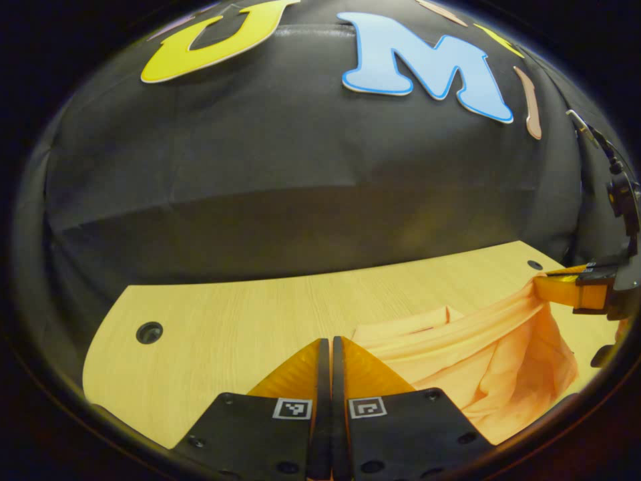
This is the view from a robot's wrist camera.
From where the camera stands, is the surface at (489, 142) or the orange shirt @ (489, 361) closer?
Going with the orange shirt @ (489, 361).
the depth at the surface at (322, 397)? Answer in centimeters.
6.8 cm, roughly.
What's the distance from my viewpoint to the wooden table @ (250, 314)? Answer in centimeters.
Approximately 30.4 cm.
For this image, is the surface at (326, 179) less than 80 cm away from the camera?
Yes
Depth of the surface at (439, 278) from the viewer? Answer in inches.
14.4 in or so.
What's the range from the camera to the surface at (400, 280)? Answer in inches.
About 14.5 in from the camera.
